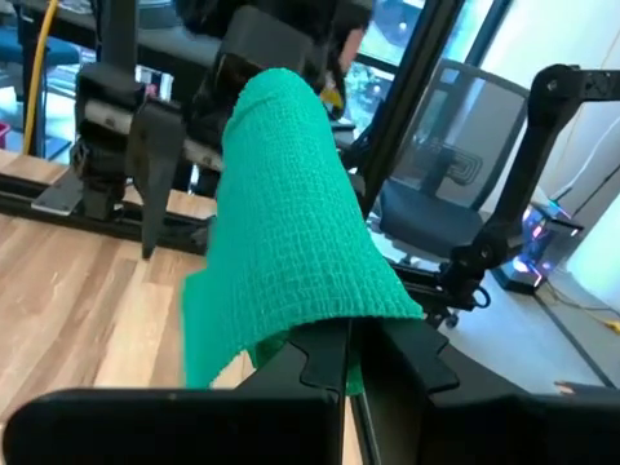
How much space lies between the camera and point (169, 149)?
0.239 meters

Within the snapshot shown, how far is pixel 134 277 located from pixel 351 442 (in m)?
0.348

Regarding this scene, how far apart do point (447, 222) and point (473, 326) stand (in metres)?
0.654

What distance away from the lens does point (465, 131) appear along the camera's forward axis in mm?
1960

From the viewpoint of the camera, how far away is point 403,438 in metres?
0.065

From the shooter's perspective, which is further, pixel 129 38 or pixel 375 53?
pixel 375 53

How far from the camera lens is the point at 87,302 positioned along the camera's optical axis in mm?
496

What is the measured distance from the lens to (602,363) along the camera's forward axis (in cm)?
223.0

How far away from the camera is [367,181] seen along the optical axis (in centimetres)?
60.4

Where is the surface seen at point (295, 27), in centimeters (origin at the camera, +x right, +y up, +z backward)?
(-0.9, 12.9, -26.4)

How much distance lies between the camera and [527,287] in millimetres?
2655

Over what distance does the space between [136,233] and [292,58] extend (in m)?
0.473

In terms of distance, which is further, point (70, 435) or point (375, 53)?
point (375, 53)

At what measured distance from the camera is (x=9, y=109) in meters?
2.600

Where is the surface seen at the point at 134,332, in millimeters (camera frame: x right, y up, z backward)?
(-205, -117, -482)

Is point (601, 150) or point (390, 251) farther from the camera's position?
point (601, 150)

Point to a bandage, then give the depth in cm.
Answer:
(293,221), 9.9 cm

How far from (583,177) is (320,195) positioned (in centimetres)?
346.0
